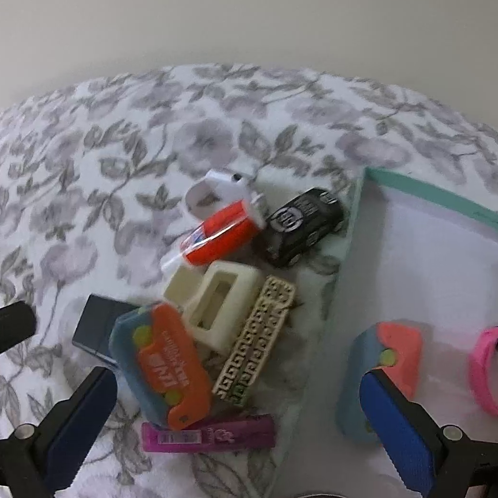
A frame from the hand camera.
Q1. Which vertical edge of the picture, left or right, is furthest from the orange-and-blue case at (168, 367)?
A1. right

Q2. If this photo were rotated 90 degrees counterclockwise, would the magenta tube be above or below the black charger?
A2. above

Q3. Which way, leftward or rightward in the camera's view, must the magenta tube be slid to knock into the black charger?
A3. leftward

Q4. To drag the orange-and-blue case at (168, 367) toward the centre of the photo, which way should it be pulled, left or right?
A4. right

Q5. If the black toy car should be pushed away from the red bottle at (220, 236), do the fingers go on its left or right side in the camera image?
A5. left

